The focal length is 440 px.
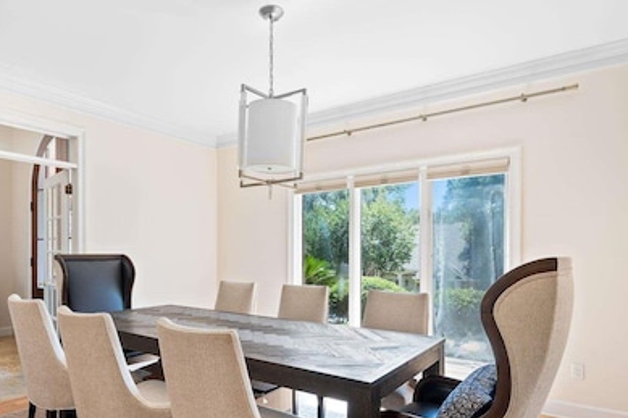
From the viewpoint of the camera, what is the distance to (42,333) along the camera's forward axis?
2.03 m

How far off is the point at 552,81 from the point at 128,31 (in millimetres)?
3019

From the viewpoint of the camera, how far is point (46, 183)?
440 centimetres

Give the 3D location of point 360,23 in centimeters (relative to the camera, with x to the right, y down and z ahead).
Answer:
(27, -113, 285)

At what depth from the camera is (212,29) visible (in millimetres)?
2850

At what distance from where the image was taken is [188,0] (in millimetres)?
2516

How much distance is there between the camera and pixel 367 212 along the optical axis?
4384mm

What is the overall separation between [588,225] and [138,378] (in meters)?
3.23

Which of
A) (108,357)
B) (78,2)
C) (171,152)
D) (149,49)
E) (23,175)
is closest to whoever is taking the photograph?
(108,357)

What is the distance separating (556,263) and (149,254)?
157 inches

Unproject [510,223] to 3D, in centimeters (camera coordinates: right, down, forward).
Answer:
(151, 13, 355)

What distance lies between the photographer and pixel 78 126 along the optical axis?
3.96m

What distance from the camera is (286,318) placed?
3.15 m

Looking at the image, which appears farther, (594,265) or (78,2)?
(594,265)

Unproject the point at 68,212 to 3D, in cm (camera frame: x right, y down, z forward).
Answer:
(-235, 4, 402)

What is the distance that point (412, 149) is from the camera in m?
4.05

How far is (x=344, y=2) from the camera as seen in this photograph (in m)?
2.60

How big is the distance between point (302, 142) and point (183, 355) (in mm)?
1500

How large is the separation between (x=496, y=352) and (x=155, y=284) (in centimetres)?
387

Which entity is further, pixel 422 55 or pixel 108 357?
pixel 422 55

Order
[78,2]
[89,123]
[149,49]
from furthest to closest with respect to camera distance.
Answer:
[89,123], [149,49], [78,2]

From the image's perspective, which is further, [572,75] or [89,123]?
[89,123]

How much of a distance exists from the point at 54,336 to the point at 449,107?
3381 millimetres
